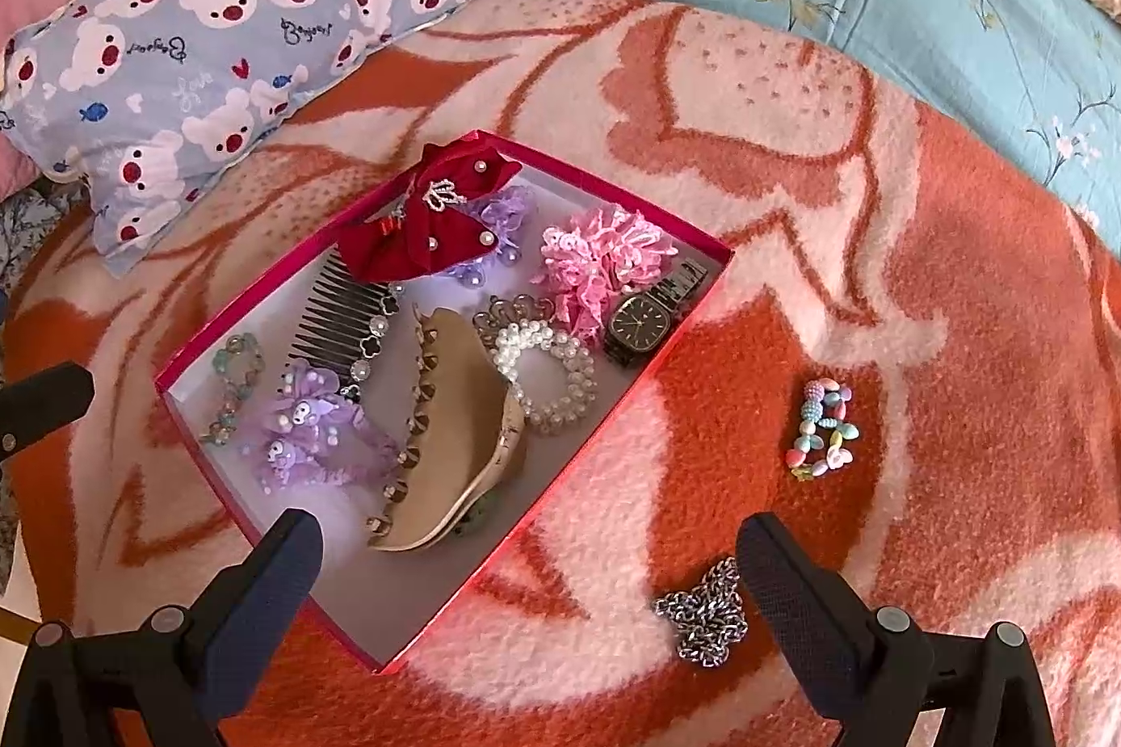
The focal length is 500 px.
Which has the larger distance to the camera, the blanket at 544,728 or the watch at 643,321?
The watch.
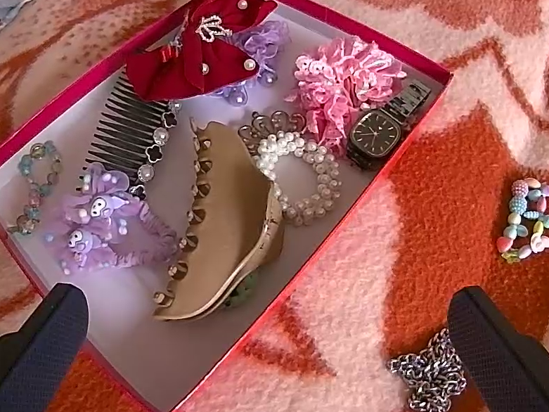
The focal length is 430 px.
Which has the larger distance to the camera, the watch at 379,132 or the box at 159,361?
The watch.
